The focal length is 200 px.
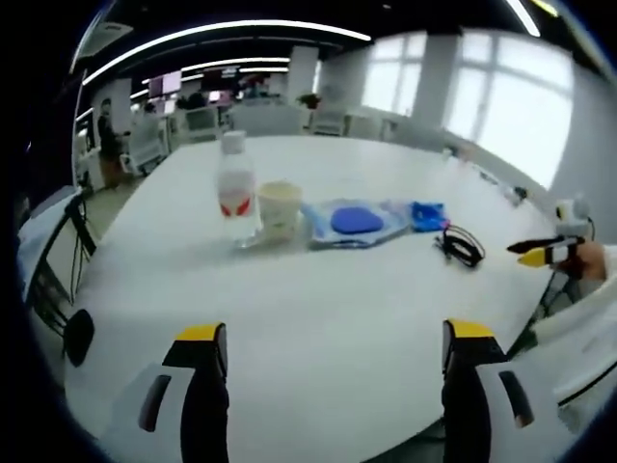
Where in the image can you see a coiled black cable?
(463, 245)

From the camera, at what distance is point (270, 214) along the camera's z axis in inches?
11.58

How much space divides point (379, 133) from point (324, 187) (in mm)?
3152

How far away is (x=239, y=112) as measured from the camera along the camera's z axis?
3.558 feet

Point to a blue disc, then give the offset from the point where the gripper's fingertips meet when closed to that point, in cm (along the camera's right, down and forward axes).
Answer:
(355, 221), offset (5.4, -8.2, 26.7)

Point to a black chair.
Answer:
(48, 289)

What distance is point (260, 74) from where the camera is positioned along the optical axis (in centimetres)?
379.7

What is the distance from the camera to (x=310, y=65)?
13.200 ft

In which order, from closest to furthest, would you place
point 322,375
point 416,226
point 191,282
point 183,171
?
point 322,375
point 191,282
point 416,226
point 183,171

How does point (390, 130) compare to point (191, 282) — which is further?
point (390, 130)

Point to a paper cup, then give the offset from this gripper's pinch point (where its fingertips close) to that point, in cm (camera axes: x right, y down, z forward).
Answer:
[280,207], offset (-6.7, -9.3, 16.3)

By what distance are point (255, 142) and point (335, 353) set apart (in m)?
0.931

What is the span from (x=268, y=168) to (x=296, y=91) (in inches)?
208.21

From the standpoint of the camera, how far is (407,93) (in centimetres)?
256.4

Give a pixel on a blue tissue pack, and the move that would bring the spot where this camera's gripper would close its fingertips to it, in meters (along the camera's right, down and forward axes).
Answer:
(427, 214), offset (0.243, -0.106, 0.332)

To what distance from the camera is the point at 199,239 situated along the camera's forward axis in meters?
0.313

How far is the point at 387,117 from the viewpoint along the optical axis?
3.022 m

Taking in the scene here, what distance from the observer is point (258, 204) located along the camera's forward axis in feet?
0.956

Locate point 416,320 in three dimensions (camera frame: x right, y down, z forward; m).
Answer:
(0.121, 0.114, 0.246)

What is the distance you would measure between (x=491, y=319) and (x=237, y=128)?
1526 millimetres

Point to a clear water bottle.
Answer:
(235, 188)

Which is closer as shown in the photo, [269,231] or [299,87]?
[269,231]

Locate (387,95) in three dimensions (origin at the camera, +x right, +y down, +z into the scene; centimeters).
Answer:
(107.3, -261.7, 299.0)
